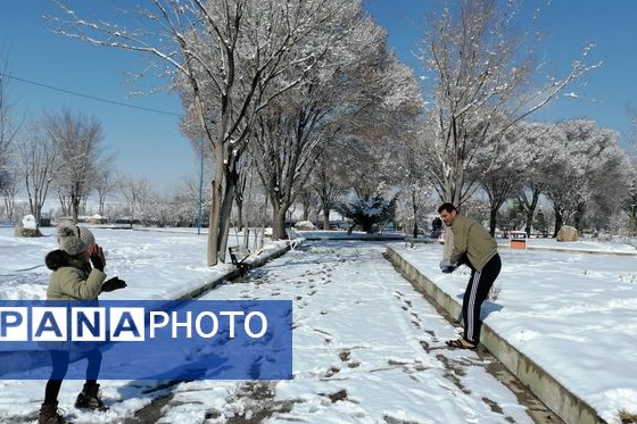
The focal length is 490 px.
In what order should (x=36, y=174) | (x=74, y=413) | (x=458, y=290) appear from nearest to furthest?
1. (x=74, y=413)
2. (x=458, y=290)
3. (x=36, y=174)

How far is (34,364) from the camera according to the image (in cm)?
459

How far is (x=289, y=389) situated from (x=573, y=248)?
2333 centimetres

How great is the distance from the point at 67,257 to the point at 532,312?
5.50 meters

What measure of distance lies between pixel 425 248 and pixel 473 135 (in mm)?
5548

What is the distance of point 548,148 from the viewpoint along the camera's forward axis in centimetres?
3802

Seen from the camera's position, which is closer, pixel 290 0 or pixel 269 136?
pixel 290 0

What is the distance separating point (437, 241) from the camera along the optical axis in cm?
3038

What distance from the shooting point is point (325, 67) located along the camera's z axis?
62.8 feet

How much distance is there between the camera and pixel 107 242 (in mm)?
21548

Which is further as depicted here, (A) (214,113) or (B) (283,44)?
(A) (214,113)

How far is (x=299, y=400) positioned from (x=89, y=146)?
132 ft

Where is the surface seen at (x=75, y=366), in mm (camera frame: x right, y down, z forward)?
(-2331, 1485, 4687)

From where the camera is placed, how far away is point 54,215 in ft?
228

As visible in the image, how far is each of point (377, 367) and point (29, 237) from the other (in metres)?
25.1

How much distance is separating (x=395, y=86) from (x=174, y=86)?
33.6 ft

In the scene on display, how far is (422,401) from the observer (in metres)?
4.02

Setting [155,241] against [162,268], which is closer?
[162,268]

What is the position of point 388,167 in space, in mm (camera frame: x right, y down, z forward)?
(5407, -3428, 38273)

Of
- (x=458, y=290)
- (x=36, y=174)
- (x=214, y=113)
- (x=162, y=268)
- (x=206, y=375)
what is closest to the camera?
(x=206, y=375)

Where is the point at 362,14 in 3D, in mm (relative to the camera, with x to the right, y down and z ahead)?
(1966, -8894, 22295)

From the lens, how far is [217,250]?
12.5 meters

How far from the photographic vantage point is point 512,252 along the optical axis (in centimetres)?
2163
